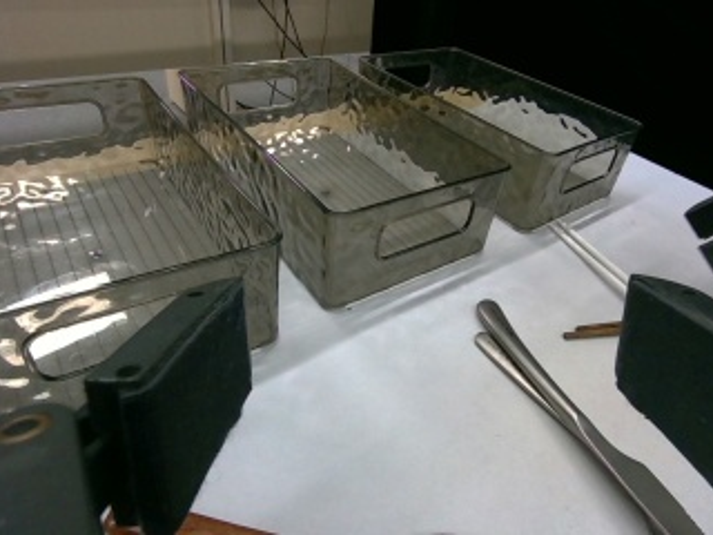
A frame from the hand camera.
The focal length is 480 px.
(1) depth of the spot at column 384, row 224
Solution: 12 inches
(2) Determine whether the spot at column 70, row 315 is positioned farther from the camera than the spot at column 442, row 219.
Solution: no
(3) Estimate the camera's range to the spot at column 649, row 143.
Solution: 32 inches
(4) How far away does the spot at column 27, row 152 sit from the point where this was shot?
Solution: 16 inches
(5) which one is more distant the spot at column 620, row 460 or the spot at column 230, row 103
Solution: the spot at column 230, row 103
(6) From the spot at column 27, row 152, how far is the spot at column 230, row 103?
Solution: 7 inches
